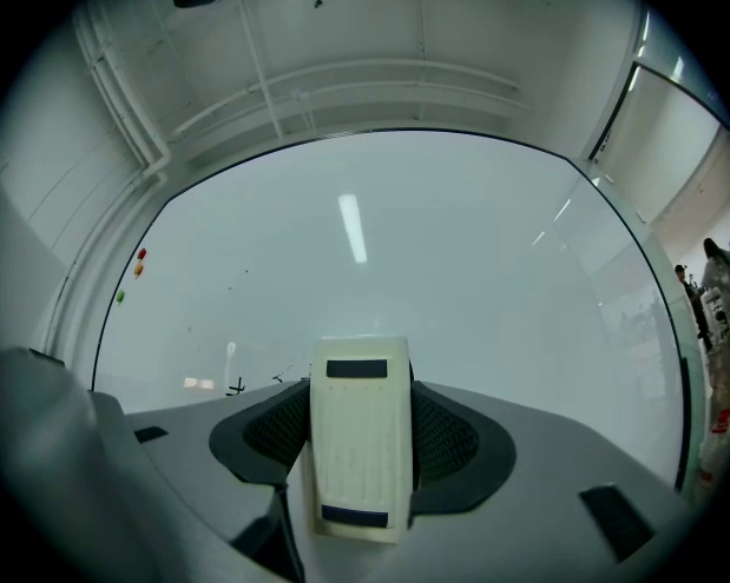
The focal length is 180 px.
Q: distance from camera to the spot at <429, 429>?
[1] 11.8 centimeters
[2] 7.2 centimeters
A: 2
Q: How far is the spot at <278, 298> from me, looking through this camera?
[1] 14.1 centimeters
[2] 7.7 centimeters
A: 1
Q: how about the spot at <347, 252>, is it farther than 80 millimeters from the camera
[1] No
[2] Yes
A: 2
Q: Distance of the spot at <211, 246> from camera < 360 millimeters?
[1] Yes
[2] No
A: 1
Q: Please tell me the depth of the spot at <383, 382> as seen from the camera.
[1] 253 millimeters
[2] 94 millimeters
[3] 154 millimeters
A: 2
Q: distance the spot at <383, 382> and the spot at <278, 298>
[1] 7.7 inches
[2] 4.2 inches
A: 2
